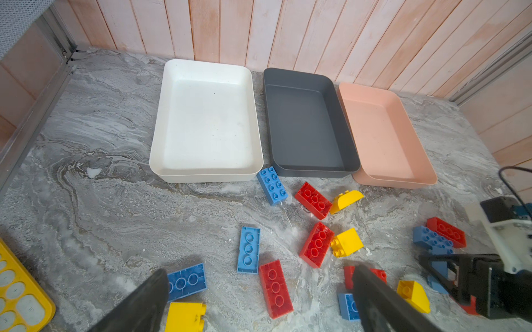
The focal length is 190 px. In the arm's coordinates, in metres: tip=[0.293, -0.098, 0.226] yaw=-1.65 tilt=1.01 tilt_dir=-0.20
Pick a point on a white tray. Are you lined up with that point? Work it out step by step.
White tray: pixel (206, 144)
Going straight down, the gripper lands at: (231, 285)
Error right in the picture ≈ -0.068 m
Error up in the picture ≈ 0.229 m
Picture right, in the arm's axes = (cos(yaw), sin(yaw)) = (cos(-1.65), sin(-1.65)) = (-0.079, -0.997)
Picture up, in the arm's axes = (-sin(yaw), cos(yaw)) = (0.997, -0.079)
Move = error right × picture right + error up × picture up = -0.068 × (-0.079, -0.997) + 0.229 × (0.997, -0.079) = (0.234, 0.050) m
New position = tip + move = (0.293, -0.098) + (0.234, 0.050) = (0.527, -0.048) m
Distance to move = √(0.234² + 0.050²) = 0.239 m
Lined up (within 0.02 m)? 0.239 ≥ 0.02, so no
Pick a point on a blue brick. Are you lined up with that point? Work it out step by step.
Blue brick: pixel (250, 235)
Going straight down, the gripper lands at: (231, 285)
Error right in the picture ≈ 0.024 m
Error up in the picture ≈ 0.066 m
Picture right, in the arm's axes = (cos(yaw), sin(yaw)) = (cos(-1.65), sin(-1.65)) = (-0.079, -0.997)
Picture up, in the arm's axes = (-sin(yaw), cos(yaw)) = (0.997, -0.079)
Move = error right × picture right + error up × picture up = 0.024 × (-0.079, -0.997) + 0.066 × (0.997, -0.079) = (0.064, -0.029) m
New position = tip + move = (0.293, -0.098) + (0.064, -0.029) = (0.357, -0.127) m
Distance to move = √(0.064² + (-0.029)²) = 0.070 m
Lined up (within 0.02 m)? 0.070 ≥ 0.02, so no
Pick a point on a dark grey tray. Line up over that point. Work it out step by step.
Dark grey tray: pixel (313, 149)
Going straight down, the gripper lands at: (231, 285)
Error right in the picture ≈ 0.163 m
Error up in the picture ≈ 0.248 m
Picture right, in the arm's axes = (cos(yaw), sin(yaw)) = (cos(-1.65), sin(-1.65)) = (-0.079, -0.997)
Picture up, in the arm's axes = (-sin(yaw), cos(yaw)) = (0.997, -0.079)
Move = error right × picture right + error up × picture up = 0.163 × (-0.079, -0.997) + 0.248 × (0.997, -0.079) = (0.234, -0.182) m
New position = tip + move = (0.293, -0.098) + (0.234, -0.182) = (0.527, -0.280) m
Distance to move = √(0.234² + (-0.182)²) = 0.296 m
Lined up before the move (within 0.02 m)? 0.296 ≥ 0.02, so no
